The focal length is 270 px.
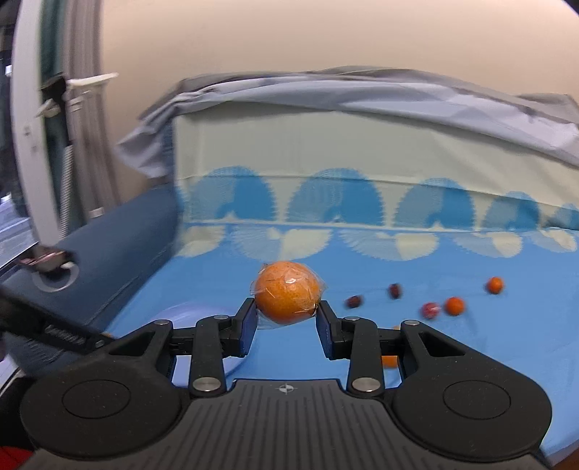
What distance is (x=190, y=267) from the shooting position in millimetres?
655

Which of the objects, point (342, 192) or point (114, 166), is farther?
point (114, 166)

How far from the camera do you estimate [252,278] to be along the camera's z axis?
0.598 m

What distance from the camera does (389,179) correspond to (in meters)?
0.698

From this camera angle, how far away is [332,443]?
0.039 meters

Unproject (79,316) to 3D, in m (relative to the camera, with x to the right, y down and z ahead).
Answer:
(-0.378, 0.134, 0.370)

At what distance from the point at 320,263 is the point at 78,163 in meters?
0.895

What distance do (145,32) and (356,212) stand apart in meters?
1.100

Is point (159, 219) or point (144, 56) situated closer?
point (159, 219)

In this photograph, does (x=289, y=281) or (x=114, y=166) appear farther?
(x=114, y=166)

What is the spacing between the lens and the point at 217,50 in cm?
76.1

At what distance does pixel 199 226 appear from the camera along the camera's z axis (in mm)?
780

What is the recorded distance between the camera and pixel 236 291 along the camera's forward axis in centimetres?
55.7

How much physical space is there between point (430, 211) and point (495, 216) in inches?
9.53

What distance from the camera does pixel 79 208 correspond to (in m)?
0.808

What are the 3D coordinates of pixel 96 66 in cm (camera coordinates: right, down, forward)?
(-83.5, -76.6, 76.0)

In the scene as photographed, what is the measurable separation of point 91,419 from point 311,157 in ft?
2.417
